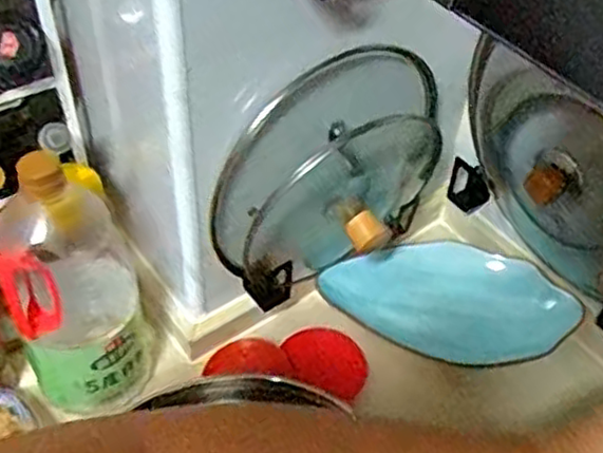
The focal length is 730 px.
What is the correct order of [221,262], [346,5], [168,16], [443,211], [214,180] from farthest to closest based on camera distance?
[443,211] > [221,262] > [214,180] > [346,5] > [168,16]

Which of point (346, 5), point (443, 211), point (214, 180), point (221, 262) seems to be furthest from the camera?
point (443, 211)

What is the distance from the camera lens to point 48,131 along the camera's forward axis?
66.5 cm

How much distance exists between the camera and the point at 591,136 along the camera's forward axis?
2.158 feet

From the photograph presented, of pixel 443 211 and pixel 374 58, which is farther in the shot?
pixel 443 211

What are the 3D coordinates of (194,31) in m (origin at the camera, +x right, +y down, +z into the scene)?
(-0.082, -0.150, 0.562)

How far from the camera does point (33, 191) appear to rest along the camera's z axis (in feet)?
1.98

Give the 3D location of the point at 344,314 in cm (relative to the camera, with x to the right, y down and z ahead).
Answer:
(4.9, 9.7, 81.3)

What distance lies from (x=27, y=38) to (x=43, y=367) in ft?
0.99

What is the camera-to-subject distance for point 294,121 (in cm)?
68.1

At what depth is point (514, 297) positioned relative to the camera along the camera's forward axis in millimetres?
805

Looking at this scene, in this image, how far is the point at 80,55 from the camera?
0.73m

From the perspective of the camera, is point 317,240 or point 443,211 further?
point 443,211

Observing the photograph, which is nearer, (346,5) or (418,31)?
(346,5)

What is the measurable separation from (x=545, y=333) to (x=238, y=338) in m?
0.34

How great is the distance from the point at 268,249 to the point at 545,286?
0.31m

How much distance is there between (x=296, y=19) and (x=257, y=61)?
48 mm

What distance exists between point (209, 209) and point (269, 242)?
79mm

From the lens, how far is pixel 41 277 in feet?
2.07

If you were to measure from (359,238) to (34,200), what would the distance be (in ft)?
1.02

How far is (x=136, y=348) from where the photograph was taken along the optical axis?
27.88 inches

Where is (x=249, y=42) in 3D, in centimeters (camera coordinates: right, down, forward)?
(-4.2, -15.1, 59.6)

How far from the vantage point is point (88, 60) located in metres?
0.74
